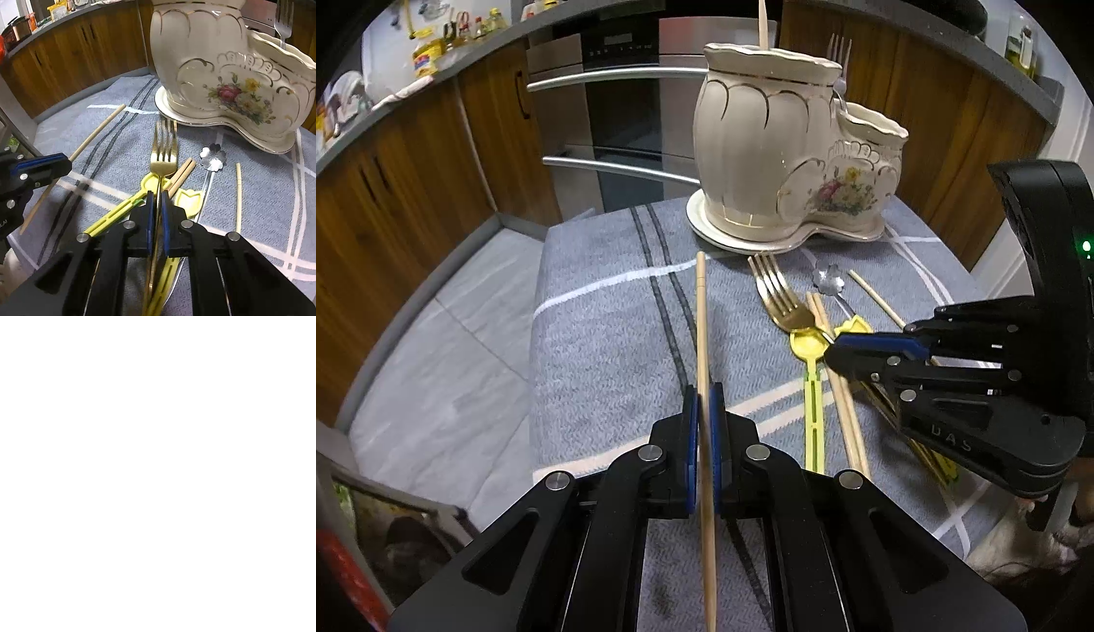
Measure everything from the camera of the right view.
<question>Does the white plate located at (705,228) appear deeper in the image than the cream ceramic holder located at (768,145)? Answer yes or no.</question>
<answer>yes</answer>
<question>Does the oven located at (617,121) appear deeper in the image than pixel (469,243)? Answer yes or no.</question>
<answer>no</answer>
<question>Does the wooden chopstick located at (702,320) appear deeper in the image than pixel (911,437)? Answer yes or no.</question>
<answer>yes</answer>
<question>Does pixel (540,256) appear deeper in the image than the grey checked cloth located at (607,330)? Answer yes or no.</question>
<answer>yes</answer>
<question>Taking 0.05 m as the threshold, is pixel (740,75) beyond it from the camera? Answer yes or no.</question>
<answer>yes</answer>
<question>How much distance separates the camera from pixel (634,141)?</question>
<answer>approx. 53.3 cm</answer>
